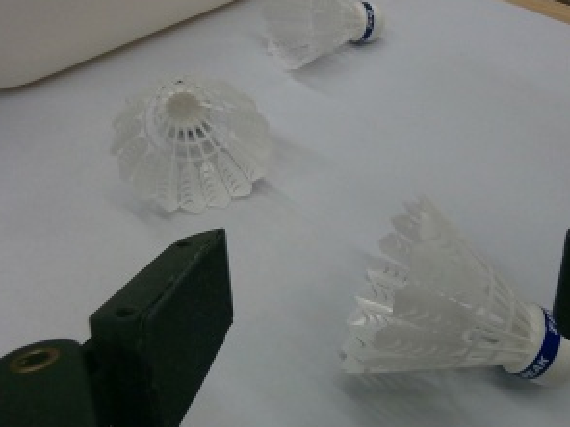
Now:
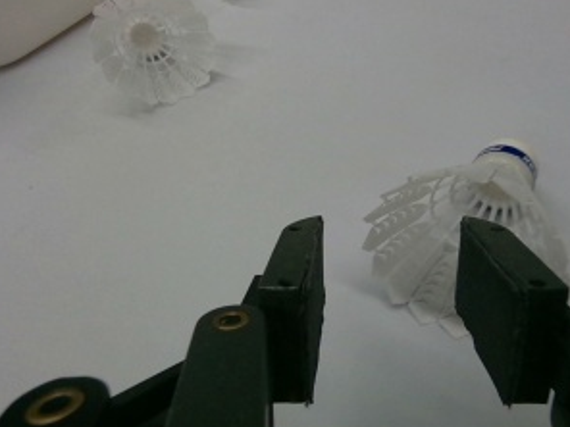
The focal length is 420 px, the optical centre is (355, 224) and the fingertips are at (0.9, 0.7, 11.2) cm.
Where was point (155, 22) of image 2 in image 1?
[200, 95]
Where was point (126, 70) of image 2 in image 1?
[149, 154]
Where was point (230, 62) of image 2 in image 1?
[280, 162]
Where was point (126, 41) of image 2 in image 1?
[159, 113]
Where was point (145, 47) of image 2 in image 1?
[181, 119]
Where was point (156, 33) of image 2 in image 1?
[199, 107]
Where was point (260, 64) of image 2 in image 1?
[317, 179]
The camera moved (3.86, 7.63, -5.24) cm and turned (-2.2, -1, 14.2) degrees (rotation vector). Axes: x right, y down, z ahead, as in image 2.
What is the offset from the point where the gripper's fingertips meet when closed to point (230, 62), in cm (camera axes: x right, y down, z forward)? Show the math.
In image 1: (280, 162)
Lens distortion: small
With the camera's turn undone = (280, 162) rotated by (2.2, 1, -14.2) degrees = (272, 165)
Disparity in y = 165 - 62 = 103 px
Pixels from centre = 165 - 224 = -59 px
Depth = (focal length * move down - pixels from centre * move ahead) / disparity = (420 * 7.63 - (-59) * (-5.24)) / 103 = (3204.6 - 309.16) / 103 = 2895.44 / 103 = 28.1 cm
Right of the camera = (x - centre x) * depth / focal length = (230 - 355) * 28.1 / 420 = -8.4 cm
Down from the camera = (y - centre y) * depth / focal length = (62 - 224) * 28.1 / 420 = -10.8 cm
From the fingertips = (right, down, depth) - fingertips = (-8.4, -10.8, 28.1) - (0.9, 0.7, 11.2) = (-9.3, -11.5, 16.9) cm
Between the fingers? no
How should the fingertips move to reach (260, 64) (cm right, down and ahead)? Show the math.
In image 1: (317, 179)
Lens distortion: small
With the camera's turn undone = (317, 179) rotated by (2.2, 1, -14.2) degrees = (312, 173)
Disparity in y = 173 - 64 = 109 px
Pixels from centre = 173 - 224 = -51 px
Depth = (focal length * move down - pixels from centre * move ahead) / disparity = (420 * 7.63 - (-51) * (-5.24)) / 109 = (3204.6 - 267.24) / 109 = 2937.36 / 109 = 26.9 cm
Right of the camera = (x - centre x) * depth / focal length = (260 - 355) * 26.9 / 420 = -6.1 cm
Down from the camera = (y - centre y) * depth / focal length = (64 - 224) * 26.9 / 420 = -10.2 cm
From the fingertips = (right, down, depth) - fingertips = (-6.1, -10.2, 26.9) - (0.9, 0.7, 11.2) = (-7.0, -10.9, 15.7) cm
Between the fingers? no
